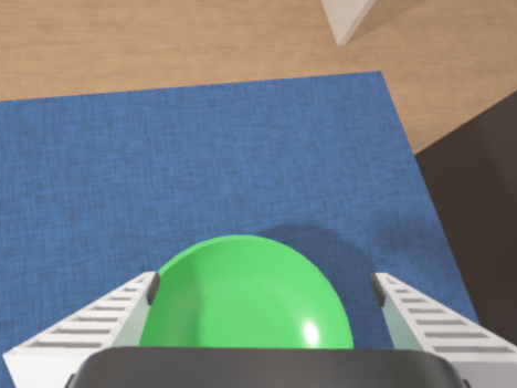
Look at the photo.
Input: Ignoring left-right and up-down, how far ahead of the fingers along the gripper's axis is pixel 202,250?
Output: ~0.078 m
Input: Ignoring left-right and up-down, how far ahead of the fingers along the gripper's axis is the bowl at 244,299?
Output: ~0.083 m
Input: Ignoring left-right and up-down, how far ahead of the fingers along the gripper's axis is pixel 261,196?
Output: ~0.144 m
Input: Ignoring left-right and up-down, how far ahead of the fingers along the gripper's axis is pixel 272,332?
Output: ~0.072 m
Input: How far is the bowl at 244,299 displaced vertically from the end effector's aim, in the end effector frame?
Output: down 0.085 m
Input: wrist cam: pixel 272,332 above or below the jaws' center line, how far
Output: down 0.104 m
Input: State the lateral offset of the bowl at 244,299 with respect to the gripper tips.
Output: left 0.012 m
